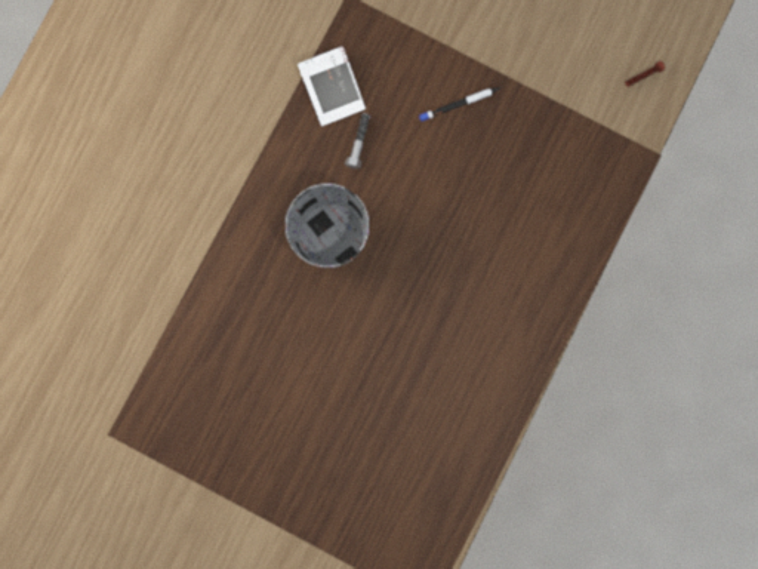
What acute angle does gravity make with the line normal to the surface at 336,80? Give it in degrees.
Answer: Approximately 24°.
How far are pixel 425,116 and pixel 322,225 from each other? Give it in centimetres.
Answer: Approximately 17.3 centimetres.
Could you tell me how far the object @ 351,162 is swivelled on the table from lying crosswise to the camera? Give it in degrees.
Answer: Approximately 75°.
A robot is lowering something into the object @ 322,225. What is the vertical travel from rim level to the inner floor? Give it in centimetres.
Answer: Approximately 7.9 centimetres.
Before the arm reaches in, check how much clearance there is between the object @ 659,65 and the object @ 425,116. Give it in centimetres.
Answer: Approximately 14.4 centimetres.
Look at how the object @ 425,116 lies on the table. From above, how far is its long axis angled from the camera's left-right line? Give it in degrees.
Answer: Approximately 21°.
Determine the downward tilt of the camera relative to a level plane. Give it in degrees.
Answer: Approximately 86°.
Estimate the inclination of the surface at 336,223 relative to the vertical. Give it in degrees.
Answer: Approximately 90°.
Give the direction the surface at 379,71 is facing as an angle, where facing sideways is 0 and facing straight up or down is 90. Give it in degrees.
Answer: Approximately 90°.
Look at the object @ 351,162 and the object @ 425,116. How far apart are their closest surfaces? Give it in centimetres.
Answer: Approximately 5.7 centimetres.
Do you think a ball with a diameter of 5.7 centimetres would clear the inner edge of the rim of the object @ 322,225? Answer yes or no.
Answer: Yes.
